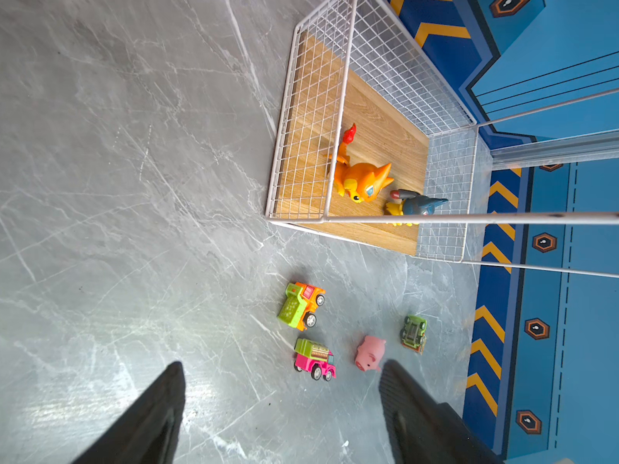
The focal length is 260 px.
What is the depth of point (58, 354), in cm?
17.2
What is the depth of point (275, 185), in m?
0.263
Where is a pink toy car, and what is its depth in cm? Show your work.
Pixel: (313, 361)
Edge pixels: (297, 354), (335, 369)
Size in the image = sqrt((335 - 297)**2 + (369 - 354)**2) = 41 px
Actual size ~ 4.8 cm
Distance = focal length * actual size / size in the image = 260 * 4.8 / 41 = 30.4 cm
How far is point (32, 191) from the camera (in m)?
0.162
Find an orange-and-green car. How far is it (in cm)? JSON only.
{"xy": [306, 297], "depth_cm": 27.0}
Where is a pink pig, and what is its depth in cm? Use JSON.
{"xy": [370, 352], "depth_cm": 35.3}
